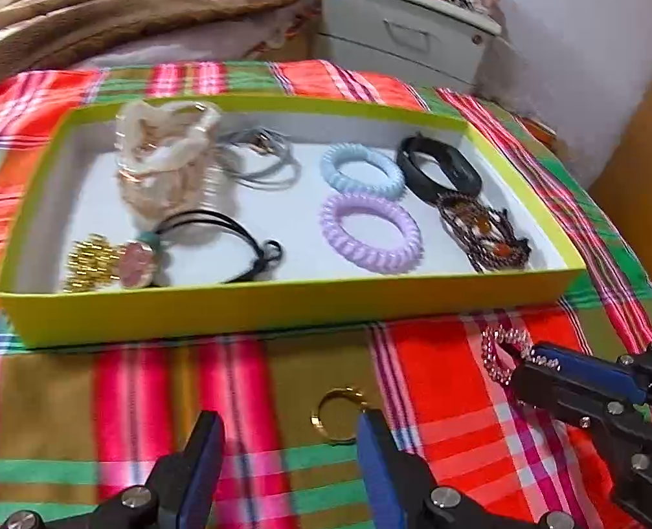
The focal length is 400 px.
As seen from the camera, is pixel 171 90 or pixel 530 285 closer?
pixel 530 285

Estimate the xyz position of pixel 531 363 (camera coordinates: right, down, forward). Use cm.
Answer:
(8.6, 3.8, 14.5)

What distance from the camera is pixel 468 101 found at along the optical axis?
0.422 m

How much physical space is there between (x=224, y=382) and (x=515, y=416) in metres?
0.128

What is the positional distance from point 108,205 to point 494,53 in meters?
1.210

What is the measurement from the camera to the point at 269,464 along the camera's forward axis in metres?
0.121

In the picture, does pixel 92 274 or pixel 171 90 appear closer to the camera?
pixel 92 274

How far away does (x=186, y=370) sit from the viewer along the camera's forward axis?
0.136 metres

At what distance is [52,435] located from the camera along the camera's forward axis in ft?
0.342

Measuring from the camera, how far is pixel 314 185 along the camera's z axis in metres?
0.226

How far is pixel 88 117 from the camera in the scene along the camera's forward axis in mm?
200

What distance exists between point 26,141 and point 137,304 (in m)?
0.198

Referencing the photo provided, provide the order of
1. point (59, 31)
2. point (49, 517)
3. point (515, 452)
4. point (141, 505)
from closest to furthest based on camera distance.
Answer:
point (141, 505), point (49, 517), point (515, 452), point (59, 31)

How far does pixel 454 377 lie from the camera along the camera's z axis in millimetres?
161

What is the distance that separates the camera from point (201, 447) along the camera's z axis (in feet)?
0.295

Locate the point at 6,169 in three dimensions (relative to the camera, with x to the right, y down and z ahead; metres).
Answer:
(-0.200, -0.070, 0.190)

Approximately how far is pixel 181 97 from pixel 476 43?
2.587ft
